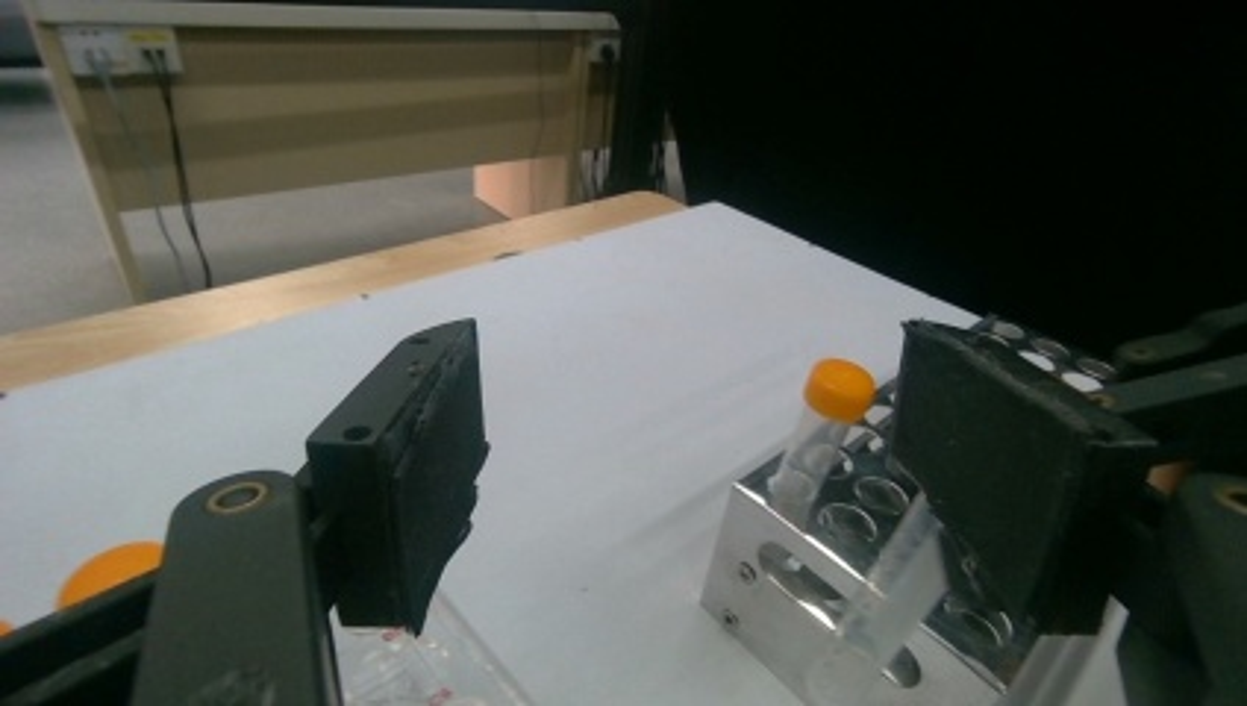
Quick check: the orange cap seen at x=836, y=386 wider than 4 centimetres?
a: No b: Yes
a
